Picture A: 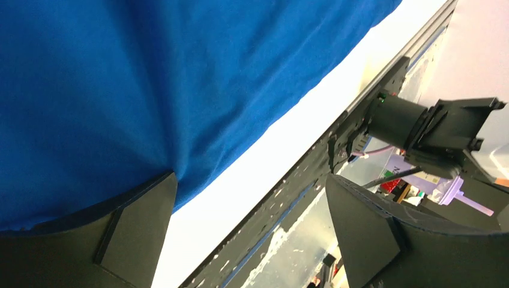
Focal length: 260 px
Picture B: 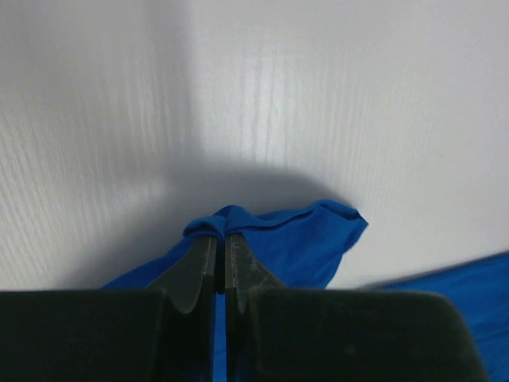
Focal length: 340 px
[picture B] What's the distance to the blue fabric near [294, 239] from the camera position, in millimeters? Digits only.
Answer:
195
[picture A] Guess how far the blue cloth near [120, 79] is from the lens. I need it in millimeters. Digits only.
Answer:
104
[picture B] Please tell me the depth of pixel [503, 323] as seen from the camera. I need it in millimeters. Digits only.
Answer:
348
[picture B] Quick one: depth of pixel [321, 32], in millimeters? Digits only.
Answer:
155
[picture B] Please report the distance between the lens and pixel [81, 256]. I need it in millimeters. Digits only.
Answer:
161
